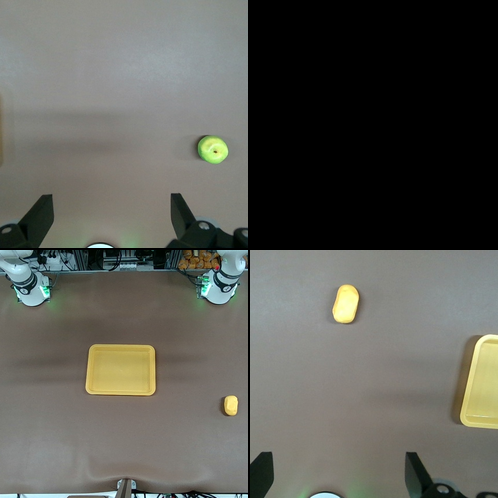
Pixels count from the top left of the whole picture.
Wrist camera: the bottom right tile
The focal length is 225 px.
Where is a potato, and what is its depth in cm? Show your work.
Position in the image: (345, 304)
Opposite edges: (341, 323), (351, 285)
Size in pixels = sqrt((351 - 341)**2 + (323 - 285)**2) = 39 px
Physical size ~ 9.3 cm
Depth = focal length * physical size / size in pixels = 225 * 9.3 / 39 = 53.7 cm
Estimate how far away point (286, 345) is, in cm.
60.9
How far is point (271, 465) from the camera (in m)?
0.150
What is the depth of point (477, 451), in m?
0.681
